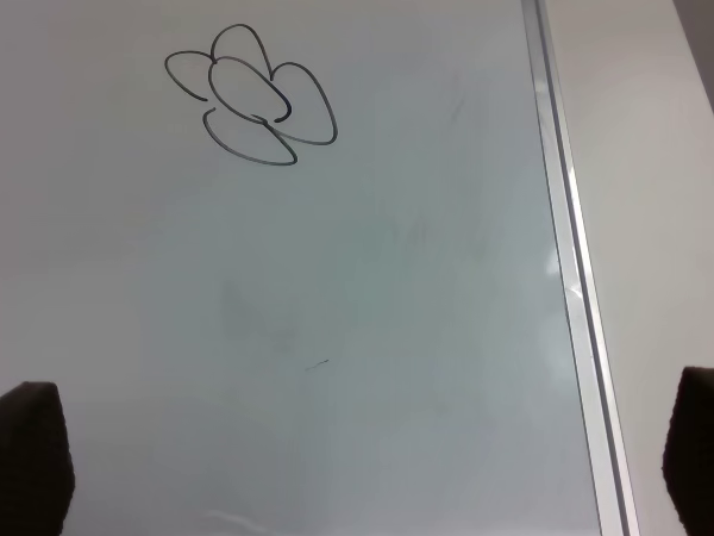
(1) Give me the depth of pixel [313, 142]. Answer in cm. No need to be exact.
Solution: Roughly 52 centimetres
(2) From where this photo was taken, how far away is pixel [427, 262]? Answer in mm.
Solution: Roughly 460 millimetres
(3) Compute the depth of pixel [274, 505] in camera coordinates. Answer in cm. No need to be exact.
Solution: Roughly 37 centimetres
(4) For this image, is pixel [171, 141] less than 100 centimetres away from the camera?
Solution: Yes
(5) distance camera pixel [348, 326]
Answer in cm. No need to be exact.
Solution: Roughly 43 centimetres
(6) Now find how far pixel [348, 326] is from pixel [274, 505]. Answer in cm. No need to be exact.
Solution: Roughly 11 centimetres
